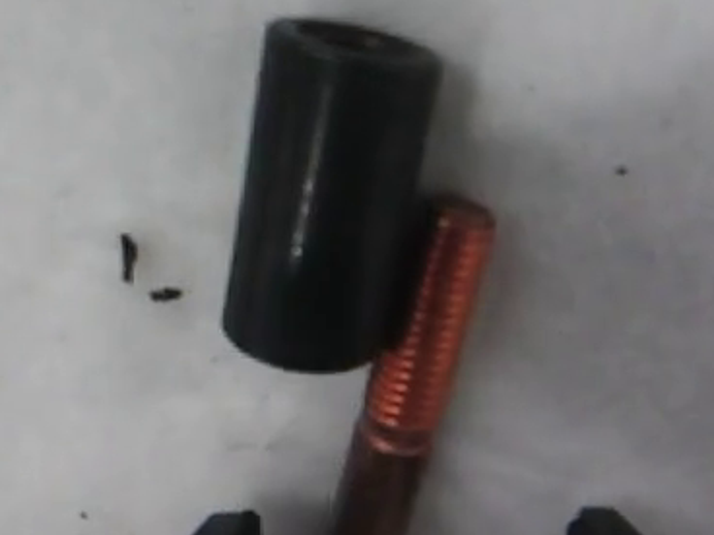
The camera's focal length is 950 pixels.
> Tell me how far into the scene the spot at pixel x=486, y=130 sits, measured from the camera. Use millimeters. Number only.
106
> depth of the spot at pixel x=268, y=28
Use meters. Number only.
0.098
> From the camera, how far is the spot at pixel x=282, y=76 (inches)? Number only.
3.7
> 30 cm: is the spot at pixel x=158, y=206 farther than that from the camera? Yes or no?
no
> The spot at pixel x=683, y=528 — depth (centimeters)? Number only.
12.7
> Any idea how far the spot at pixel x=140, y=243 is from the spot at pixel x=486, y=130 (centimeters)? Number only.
4.3
